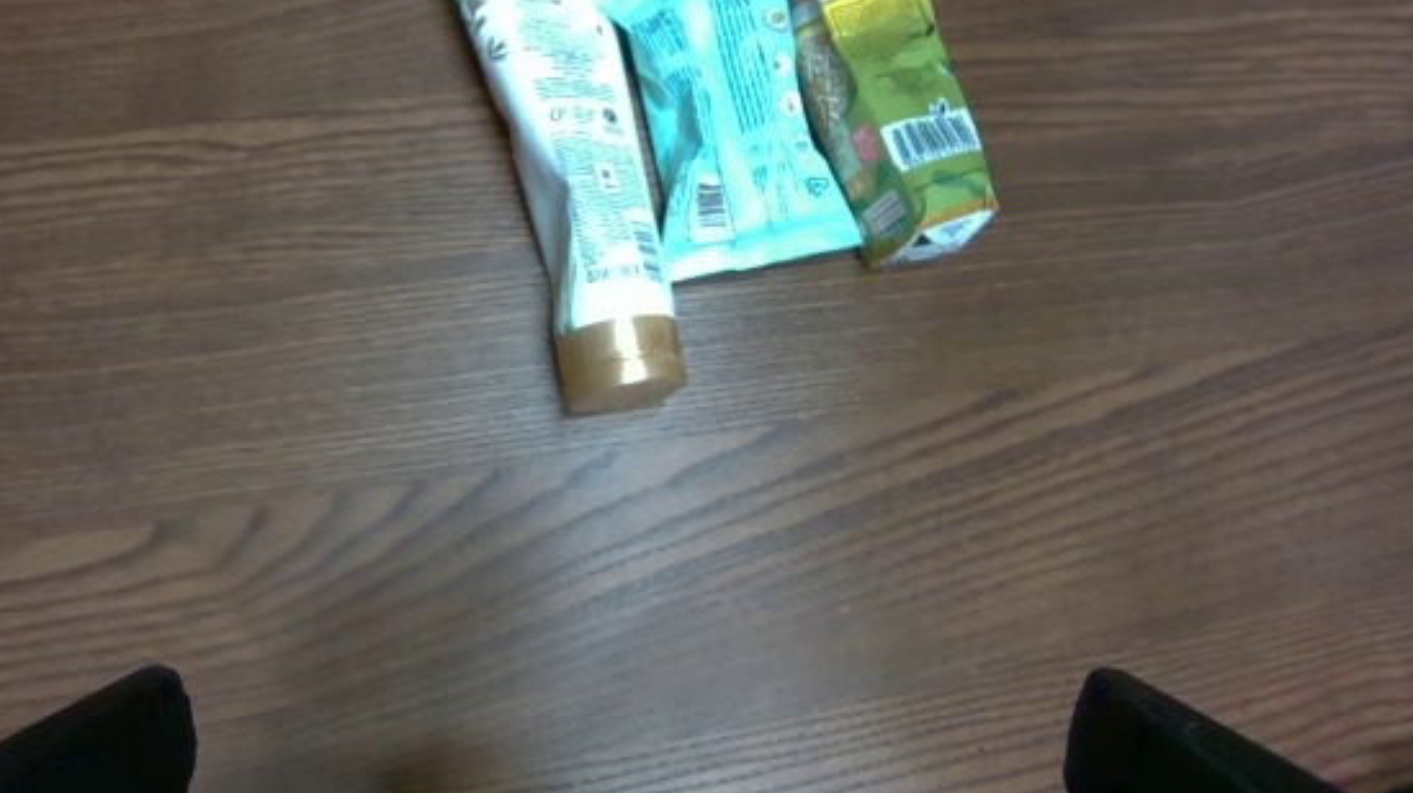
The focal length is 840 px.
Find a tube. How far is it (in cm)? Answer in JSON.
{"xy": [541, 32], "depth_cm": 33.3}
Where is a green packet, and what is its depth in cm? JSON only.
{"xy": [889, 111], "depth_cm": 32.2}
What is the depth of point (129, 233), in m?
0.339
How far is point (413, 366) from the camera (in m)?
0.345
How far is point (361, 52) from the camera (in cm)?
35.8
